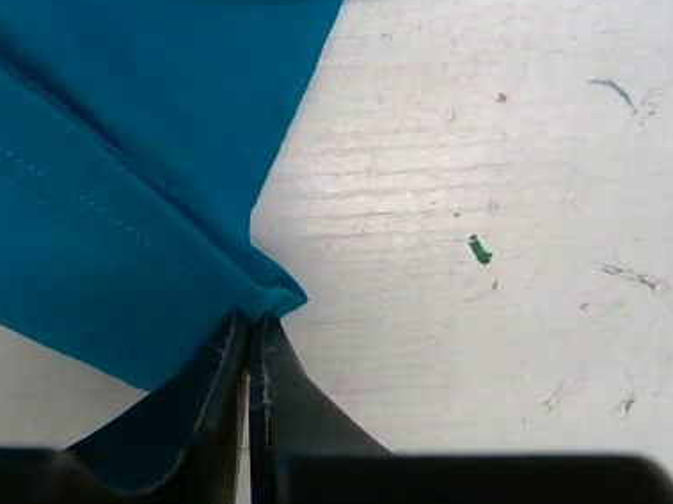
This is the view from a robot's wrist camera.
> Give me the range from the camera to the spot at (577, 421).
roughly 18.6cm
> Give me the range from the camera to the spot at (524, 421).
roughly 18.3cm
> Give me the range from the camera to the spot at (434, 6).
roughly 14.3cm
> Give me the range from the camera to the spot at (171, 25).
roughly 13.3cm
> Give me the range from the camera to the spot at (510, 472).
roughly 3.3cm
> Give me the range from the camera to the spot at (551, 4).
roughly 14.8cm
